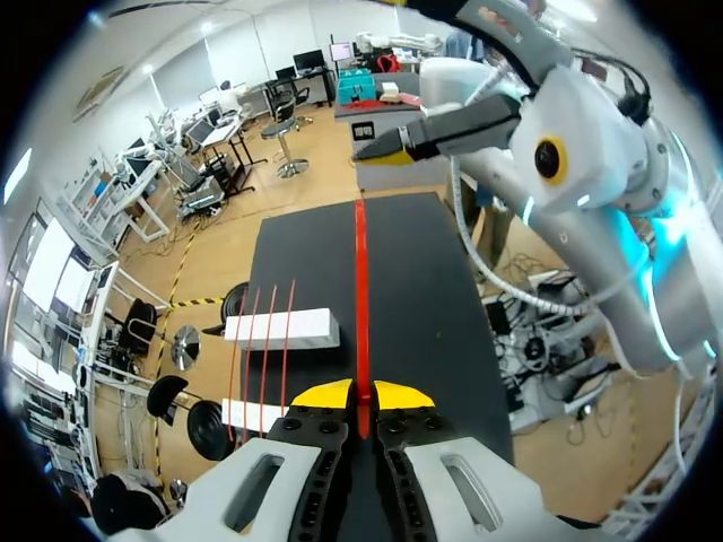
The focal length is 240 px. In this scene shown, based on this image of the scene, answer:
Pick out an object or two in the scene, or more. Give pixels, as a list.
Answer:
- thin red strap [362, 295]

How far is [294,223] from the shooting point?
0.837 metres

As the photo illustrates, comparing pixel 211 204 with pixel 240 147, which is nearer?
pixel 211 204

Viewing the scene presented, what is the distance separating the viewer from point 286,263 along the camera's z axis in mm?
743

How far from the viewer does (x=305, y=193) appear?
7.059ft

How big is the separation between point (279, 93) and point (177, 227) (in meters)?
2.442

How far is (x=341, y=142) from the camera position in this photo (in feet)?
8.552

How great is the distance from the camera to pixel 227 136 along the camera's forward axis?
165.2cm

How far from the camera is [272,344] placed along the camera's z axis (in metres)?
0.556

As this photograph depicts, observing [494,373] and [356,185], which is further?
[356,185]

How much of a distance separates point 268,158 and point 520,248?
302.4 centimetres

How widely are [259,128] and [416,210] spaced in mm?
4177

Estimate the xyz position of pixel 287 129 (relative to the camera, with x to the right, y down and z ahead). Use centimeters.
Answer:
(-74.0, -140.2, 182.7)

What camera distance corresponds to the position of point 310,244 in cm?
77.5

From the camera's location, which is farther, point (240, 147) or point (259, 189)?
point (240, 147)

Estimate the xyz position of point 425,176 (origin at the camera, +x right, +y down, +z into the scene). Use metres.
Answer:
(0.494, -0.867, 1.850)

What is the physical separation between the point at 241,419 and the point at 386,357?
1.251ft

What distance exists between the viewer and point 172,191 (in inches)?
98.08
